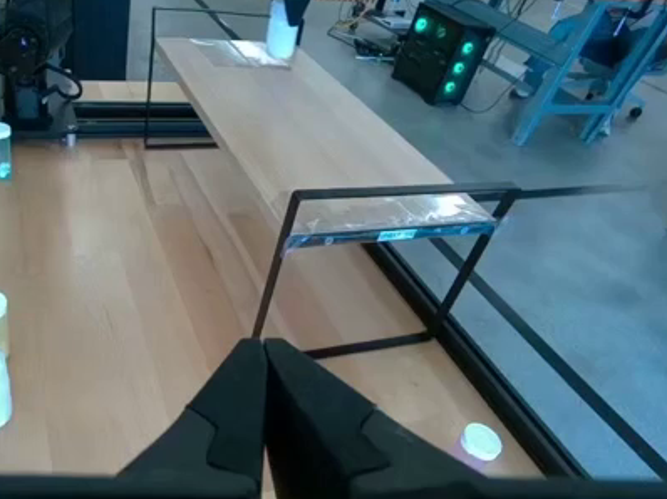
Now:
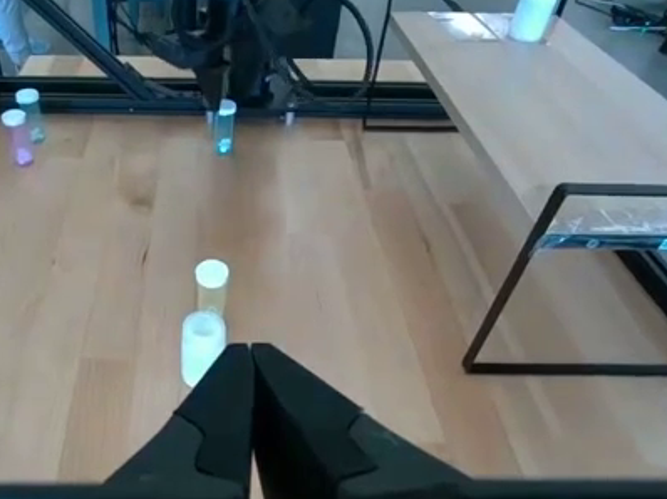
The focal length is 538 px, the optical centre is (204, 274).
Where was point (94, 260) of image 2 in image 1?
out of view
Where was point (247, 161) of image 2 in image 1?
[28, 185]
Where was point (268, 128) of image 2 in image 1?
[50, 150]
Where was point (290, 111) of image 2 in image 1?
[71, 132]
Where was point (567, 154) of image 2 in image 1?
[306, 165]
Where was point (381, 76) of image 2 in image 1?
[156, 97]
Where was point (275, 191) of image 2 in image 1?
[60, 214]
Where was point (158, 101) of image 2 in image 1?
out of view
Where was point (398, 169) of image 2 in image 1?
[178, 185]
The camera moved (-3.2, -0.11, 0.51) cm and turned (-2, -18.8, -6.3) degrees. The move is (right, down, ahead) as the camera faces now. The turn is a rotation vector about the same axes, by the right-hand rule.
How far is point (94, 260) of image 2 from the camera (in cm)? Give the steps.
In image 1: out of view, so can't triangulate
Estimated depth ≈ 53.6 cm
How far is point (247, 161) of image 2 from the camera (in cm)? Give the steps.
In image 1: (28, 185)
Lens distortion: small
Corrected for the turn = (28, 185) rotated by (2, 18.8, 6.3) degrees = (221, 162)
Disparity in x = 221 - 247 = -26 px
Pixels from centre = 221 - 204 = 17 px
Depth = (focal length × move right - pixels from centre × move ahead) / disparity = (538 × (-3.2) - 17 × 0.51) / (-26) = (-1721.6 - 8.67) / (-26) = -1730.27 / (-26) = 66.5 cm
